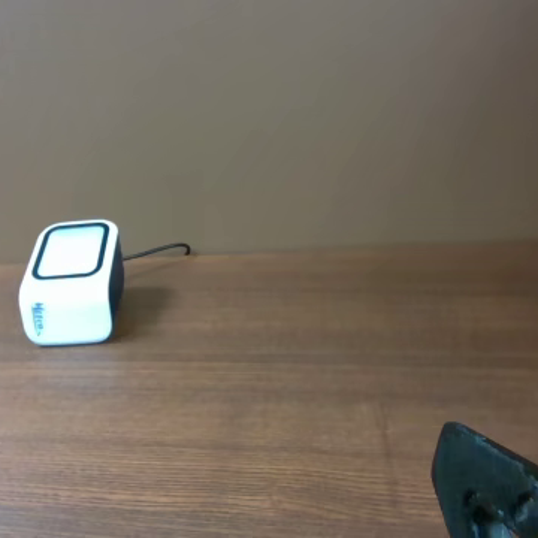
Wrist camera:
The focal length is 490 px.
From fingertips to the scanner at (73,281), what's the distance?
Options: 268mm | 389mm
389mm
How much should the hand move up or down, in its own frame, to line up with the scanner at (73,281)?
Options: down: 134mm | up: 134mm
down: 134mm
